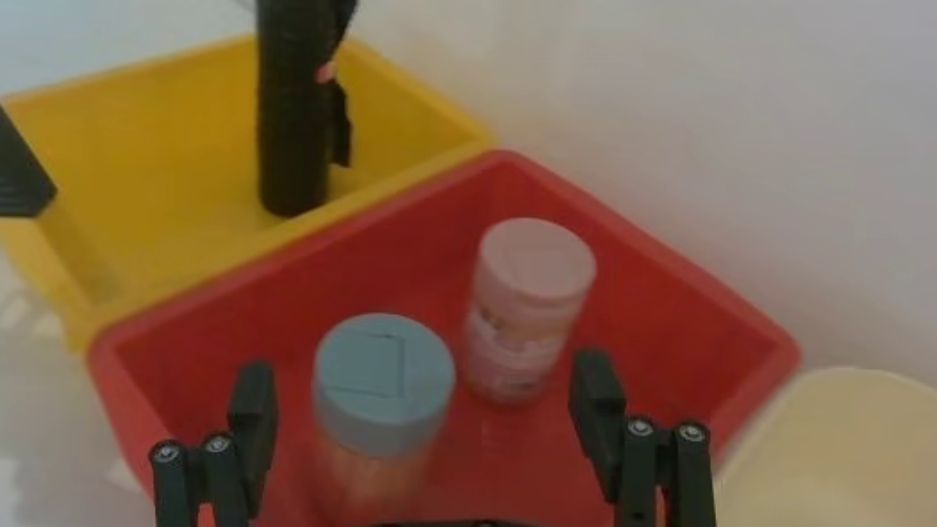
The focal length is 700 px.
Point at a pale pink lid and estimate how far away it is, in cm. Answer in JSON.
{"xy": [536, 261], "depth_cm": 29.5}
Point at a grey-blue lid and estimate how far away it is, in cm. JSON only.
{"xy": [386, 370], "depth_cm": 24.4}
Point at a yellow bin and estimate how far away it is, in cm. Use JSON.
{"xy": [143, 145], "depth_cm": 42.1}
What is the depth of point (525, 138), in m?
0.442
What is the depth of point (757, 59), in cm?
31.8
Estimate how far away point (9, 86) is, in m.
0.485
